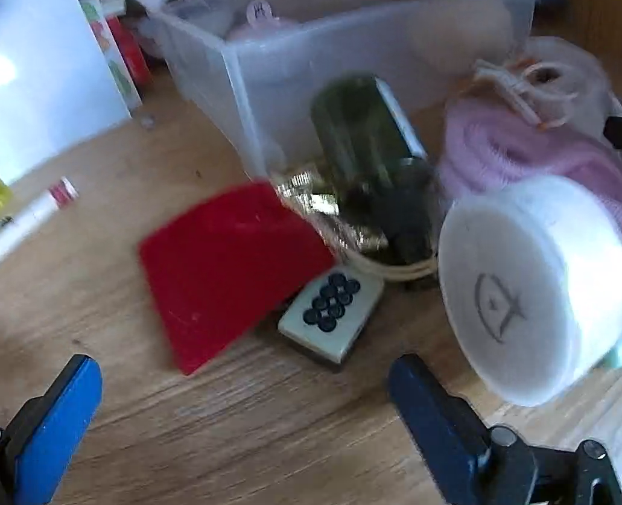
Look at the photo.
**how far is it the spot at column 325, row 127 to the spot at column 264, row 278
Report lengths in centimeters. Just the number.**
6.7

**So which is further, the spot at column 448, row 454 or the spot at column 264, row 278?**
spot at column 264, row 278

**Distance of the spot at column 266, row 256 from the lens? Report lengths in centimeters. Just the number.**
13.4

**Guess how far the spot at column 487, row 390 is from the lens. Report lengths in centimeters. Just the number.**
11.5

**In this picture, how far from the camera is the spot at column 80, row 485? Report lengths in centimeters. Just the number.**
9.9

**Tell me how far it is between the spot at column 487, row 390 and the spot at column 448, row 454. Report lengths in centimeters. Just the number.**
5.1

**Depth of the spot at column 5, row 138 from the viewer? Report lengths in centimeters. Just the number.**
21.1

